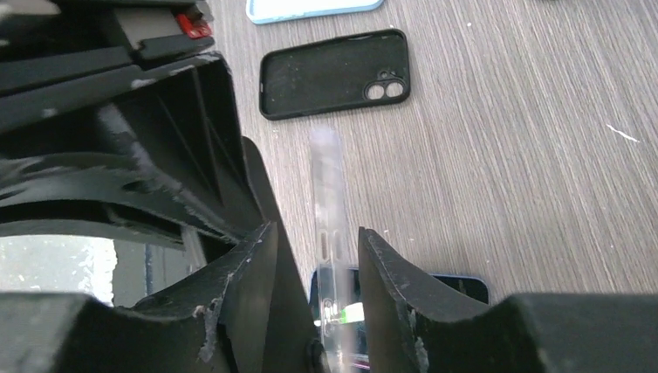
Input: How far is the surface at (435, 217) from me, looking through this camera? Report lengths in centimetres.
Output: 32.4
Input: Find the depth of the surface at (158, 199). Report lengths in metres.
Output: 0.103
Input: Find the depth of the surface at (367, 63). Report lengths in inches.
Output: 14.6
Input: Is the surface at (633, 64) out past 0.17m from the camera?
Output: Yes.
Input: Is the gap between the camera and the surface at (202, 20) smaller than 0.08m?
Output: No.
